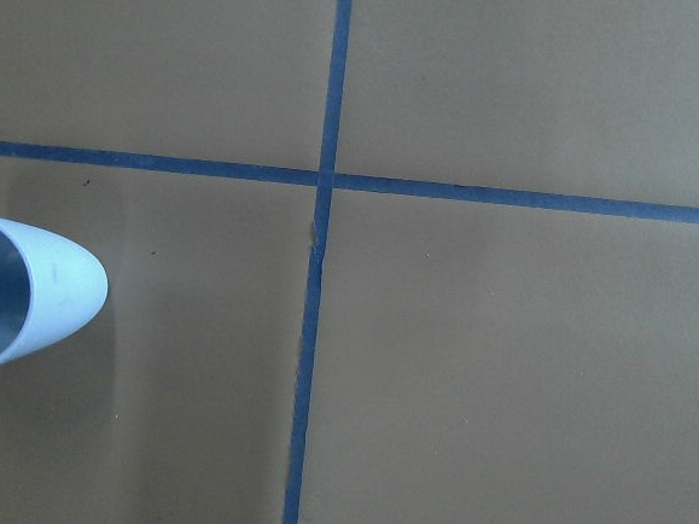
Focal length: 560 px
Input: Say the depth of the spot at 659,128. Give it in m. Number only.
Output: 0.368
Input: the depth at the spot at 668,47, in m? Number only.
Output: 0.369
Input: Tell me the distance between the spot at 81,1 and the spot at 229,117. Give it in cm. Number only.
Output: 12.8
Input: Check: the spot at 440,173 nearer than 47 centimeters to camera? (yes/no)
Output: Yes.
